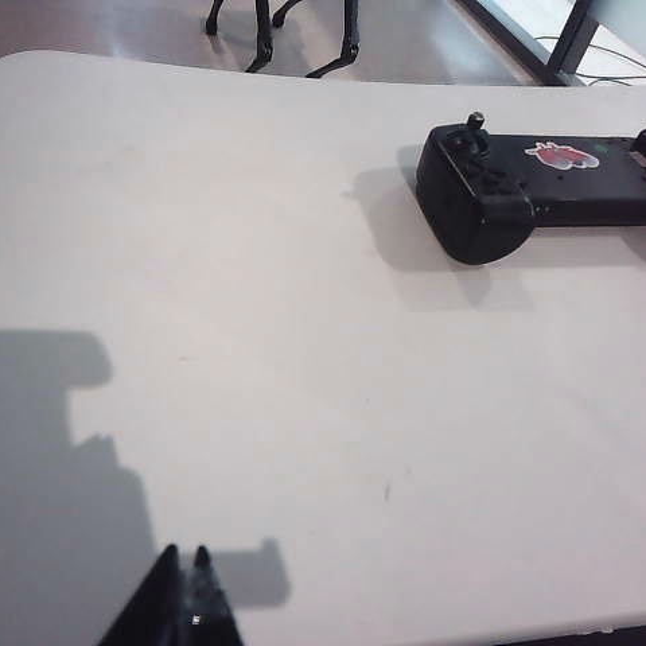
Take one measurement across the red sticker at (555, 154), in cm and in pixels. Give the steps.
Actual size ≈ 4.0 cm
Opposite edges: (535, 148), (593, 167)
Size in pixels = √((593 − 535)² + (167 − 148)²) = 61 px
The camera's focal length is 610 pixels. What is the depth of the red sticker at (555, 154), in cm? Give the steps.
Depth = focal length × actual size ÷ size in pixels = 610 × 4.0 ÷ 61 = 40.0 cm
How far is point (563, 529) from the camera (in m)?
0.27
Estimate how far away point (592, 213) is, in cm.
39.5
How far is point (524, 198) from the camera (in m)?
0.36
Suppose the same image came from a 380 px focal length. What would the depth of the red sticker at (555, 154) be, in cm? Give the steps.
Depth = focal length × actual size ÷ size in pixels = 380 × 4.0 ÷ 61 = 24.9 cm
